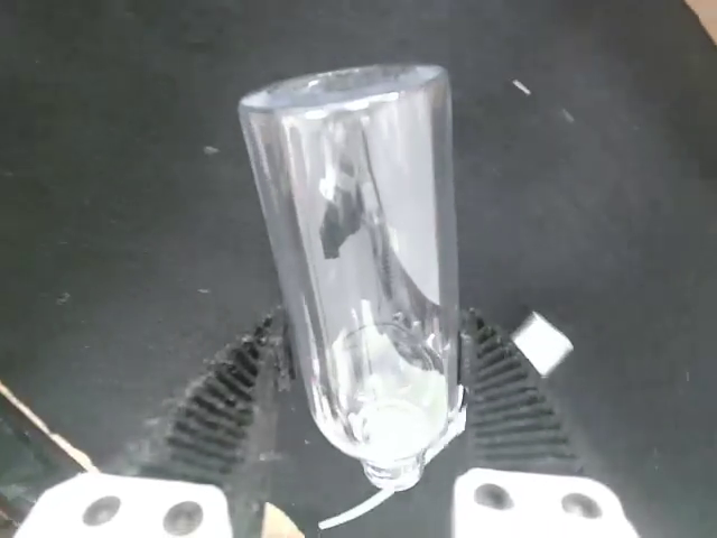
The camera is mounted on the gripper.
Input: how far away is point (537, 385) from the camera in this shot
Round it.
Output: 10 cm, roughly.
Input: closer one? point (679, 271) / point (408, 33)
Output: That's point (408, 33).
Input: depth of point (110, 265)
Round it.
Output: Around 20 cm.
